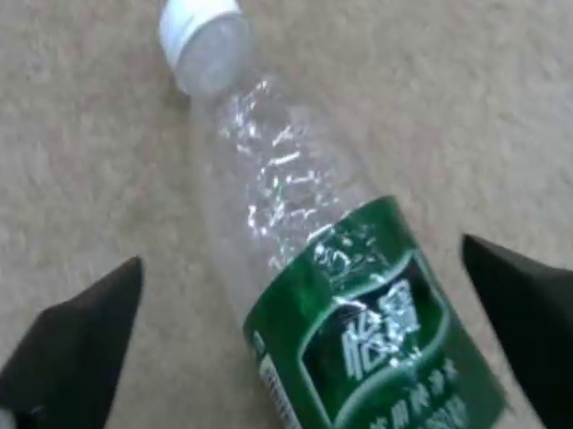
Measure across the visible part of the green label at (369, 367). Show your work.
Physical size ≈ 5.1 cm
Endpoints: (281, 417), (457, 319)
Apparent size = √((457 - 281)² + (417 - 319)²) = 201 px
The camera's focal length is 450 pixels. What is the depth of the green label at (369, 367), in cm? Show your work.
Distance = focal length · physical size / apparent size = 450 · 5.1 / 201 = 11.4 cm
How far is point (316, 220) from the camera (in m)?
0.13
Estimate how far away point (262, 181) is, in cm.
14.2
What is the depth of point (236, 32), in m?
0.17
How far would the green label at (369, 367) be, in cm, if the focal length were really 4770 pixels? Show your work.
Distance = focal length · physical size / apparent size = 4770 · 5.1 / 201 = 121.0 cm
